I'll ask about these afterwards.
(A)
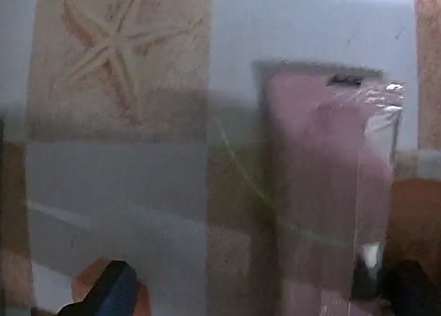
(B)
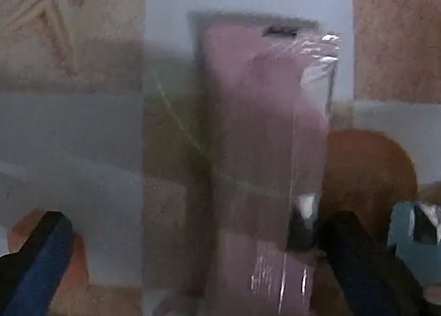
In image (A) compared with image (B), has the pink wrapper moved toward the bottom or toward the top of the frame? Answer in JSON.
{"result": "toward the bottom"}
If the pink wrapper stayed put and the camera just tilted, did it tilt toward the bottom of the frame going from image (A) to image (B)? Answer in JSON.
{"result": "yes"}
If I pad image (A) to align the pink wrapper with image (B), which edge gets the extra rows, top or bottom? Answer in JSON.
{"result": "bottom"}
